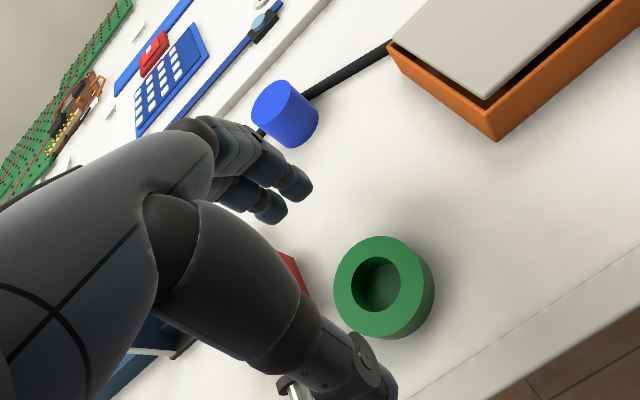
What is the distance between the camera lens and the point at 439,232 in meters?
0.190

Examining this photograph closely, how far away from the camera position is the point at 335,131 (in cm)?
27.5

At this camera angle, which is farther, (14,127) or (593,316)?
(14,127)

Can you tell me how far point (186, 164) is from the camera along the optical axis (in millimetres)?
87

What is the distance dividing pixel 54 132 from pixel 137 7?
0.445 meters

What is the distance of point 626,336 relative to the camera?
2.167 feet

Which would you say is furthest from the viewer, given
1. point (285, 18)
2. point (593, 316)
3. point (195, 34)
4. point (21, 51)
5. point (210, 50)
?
point (21, 51)

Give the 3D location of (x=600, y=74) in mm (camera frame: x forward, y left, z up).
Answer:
(173, -143, 64)

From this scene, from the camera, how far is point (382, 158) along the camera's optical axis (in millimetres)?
235

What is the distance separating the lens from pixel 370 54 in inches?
10.81

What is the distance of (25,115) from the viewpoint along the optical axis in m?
1.471

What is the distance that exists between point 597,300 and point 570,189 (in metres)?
0.051

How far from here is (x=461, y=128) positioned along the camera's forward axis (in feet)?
0.682

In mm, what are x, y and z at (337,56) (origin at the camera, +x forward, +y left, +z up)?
(314, -16, 132)

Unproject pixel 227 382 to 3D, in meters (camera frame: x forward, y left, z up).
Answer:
(0.238, 0.065, -0.128)

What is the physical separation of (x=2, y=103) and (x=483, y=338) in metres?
1.931

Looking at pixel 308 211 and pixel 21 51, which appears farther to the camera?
pixel 21 51

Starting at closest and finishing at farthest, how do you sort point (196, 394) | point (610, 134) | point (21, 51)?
point (610, 134) → point (196, 394) → point (21, 51)

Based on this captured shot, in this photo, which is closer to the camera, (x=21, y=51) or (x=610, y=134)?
(x=610, y=134)

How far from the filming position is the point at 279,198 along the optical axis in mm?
184

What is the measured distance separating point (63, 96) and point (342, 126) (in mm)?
1205

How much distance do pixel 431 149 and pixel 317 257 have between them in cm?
10.3
